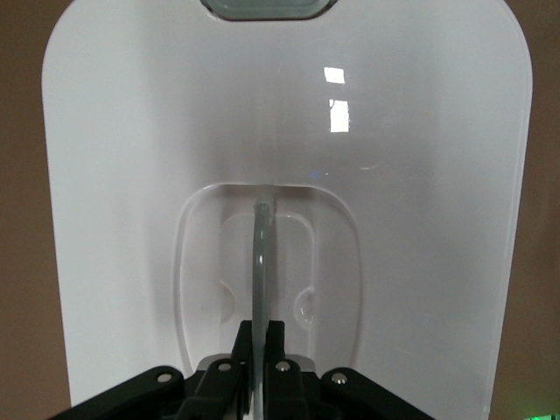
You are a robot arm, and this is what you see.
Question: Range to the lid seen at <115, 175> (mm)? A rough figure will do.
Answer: 189 mm

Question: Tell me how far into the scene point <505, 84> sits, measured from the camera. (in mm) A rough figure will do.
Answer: 179 mm

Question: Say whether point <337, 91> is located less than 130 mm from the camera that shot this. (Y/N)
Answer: N

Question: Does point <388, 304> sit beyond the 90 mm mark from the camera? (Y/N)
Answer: Y

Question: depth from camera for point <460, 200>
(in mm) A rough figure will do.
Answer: 192 mm

